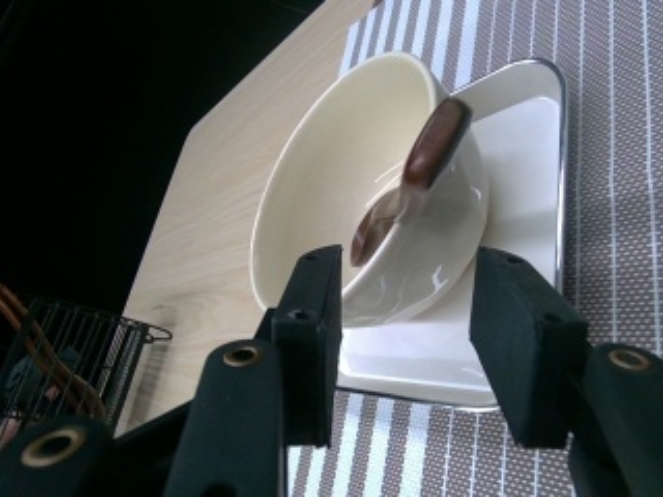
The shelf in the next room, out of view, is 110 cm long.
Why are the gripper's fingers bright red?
They aren't red; they're black.
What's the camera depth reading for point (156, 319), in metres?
I'd estimate 0.568 m.
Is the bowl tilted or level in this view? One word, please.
Tilted
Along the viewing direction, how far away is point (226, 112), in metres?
0.653 m.
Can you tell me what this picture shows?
A black gripper reaches toward a cream bowl with a brown-handled object hanging over its rim, sitting on a white tray on a striped mat on a wooden table.
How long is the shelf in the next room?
110 cm
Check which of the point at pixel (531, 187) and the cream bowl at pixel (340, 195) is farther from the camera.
The cream bowl is deeper.
